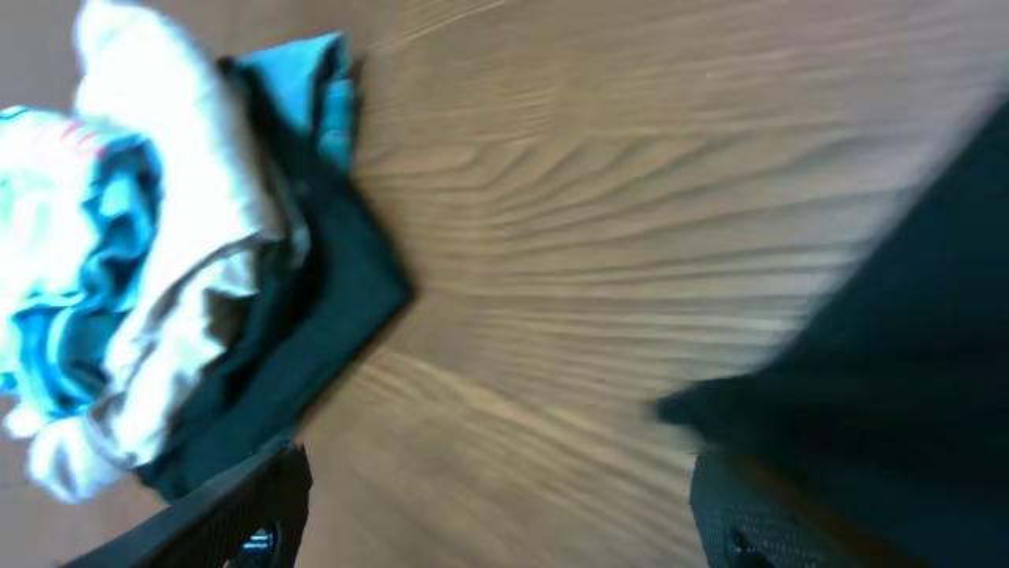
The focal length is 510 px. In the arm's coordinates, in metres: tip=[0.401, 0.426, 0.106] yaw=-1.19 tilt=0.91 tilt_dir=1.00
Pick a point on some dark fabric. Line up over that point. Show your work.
Dark fabric: pixel (871, 412)
Where the gripper would land: (687, 448)
Error right in the image ~ 0.055 m
Error up in the image ~ 0.011 m
Image right, in the arm's axes = (cos(yaw), sin(yaw)) = (cos(-1.19), sin(-1.19)) = (0.372, -0.928)
Image up, in the arm's axes = (-sin(yaw), cos(yaw)) = (0.928, 0.372)
Move = error right * image right + error up * image up = 0.055 * (0.372, -0.928) + 0.011 * (0.928, 0.372) = (0.031, -0.047) m
Target = tip + move = (0.401, 0.426) + (0.031, -0.047) = (0.432, 0.379) m
Length of the move = sqrt(0.031**2 + (-0.047)**2) = 0.056 m
Lined up to begin with (within 0.02 m)? 0.056 >= 0.02, so no
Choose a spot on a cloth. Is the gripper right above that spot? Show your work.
Cloth: pixel (79, 168)
Where the gripper would land: (687, 448)
Error right in the image ~ -0.266 m
Error up in the image ~ 0.138 m
Image right, in the arm's axes = (cos(yaw), sin(yaw)) = (cos(-1.19), sin(-1.19)) = (0.372, -0.928)
Image up, in the arm's axes = (-sin(yaw), cos(yaw)) = (0.928, 0.372)
Move = error right * image right + error up * image up = -0.266 * (0.372, -0.928) + 0.138 * (0.928, 0.372) = (0.029, 0.298) m
Target = tip + move = (0.401, 0.426) + (0.029, 0.298) = (0.430, 0.724) m
Length of the move = sqrt(0.029**2 + 0.298**2) = 0.299 m
Lined up (within 0.02 m)? 0.299 >= 0.02, so no
